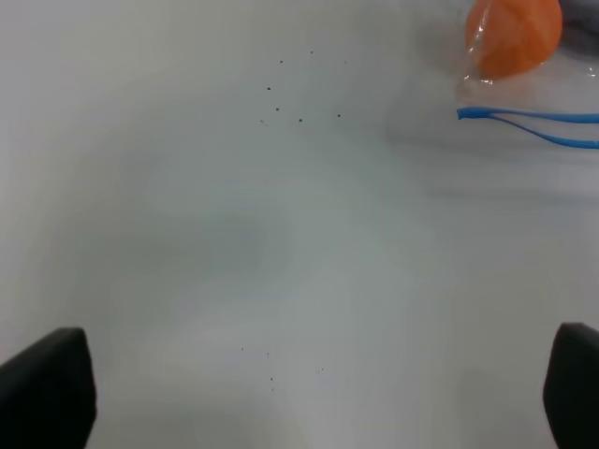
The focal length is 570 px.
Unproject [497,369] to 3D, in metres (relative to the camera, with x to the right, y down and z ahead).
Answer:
(0.079, 0.058, 0.233)

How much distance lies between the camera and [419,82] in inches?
12.31

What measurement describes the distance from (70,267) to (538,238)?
0.699 ft

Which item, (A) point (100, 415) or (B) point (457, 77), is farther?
(B) point (457, 77)

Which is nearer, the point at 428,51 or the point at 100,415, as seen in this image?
the point at 100,415

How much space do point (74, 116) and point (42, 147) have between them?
2.3 centimetres

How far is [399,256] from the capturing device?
0.849 feet

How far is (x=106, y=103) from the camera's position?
0.988 feet

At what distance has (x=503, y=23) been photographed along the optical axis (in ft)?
1.018

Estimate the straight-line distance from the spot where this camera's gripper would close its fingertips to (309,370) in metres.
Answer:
0.111

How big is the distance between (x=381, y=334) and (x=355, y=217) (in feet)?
0.191

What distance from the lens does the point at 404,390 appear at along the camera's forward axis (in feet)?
0.748

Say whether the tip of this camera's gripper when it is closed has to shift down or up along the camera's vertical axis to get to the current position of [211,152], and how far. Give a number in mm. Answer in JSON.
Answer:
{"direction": "up", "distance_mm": 68}

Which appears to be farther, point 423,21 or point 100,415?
point 423,21

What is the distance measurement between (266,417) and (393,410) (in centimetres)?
5.0

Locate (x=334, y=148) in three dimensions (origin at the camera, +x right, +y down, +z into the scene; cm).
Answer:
(1.5, -4.1, 28.9)

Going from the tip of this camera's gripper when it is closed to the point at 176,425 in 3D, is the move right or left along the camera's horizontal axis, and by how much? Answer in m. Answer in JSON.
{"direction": "left", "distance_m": 0.053}

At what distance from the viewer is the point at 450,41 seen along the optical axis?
0.327 meters

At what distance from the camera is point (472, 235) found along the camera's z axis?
265 mm

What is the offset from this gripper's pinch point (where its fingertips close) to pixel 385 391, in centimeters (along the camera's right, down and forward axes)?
(2.9, 3.5, 10.4)

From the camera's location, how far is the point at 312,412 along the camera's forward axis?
0.223 metres

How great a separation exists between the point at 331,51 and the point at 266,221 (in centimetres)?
11.6

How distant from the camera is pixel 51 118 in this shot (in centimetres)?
29.5

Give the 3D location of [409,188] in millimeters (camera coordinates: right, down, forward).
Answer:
(51, -19, 278)

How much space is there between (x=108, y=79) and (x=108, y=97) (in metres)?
0.013
